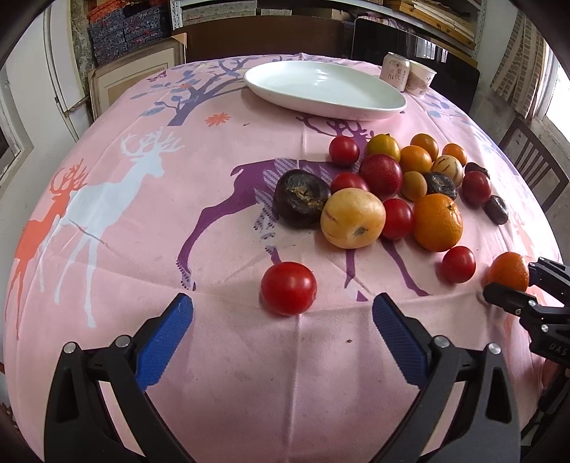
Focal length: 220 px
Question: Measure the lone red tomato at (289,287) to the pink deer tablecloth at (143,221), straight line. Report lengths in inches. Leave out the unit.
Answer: 5.2

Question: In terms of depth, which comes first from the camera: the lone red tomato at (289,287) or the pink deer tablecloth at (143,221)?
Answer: lone red tomato

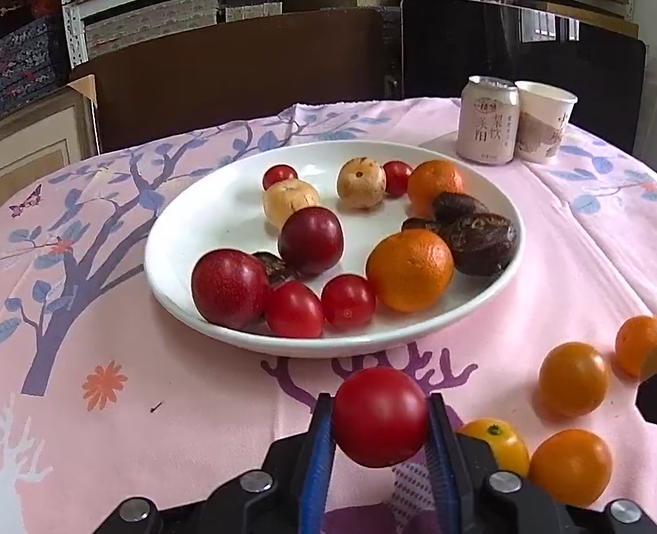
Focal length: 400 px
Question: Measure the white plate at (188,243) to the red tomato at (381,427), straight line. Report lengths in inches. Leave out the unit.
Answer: 8.7

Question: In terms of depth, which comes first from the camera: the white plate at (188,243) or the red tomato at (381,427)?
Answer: red tomato

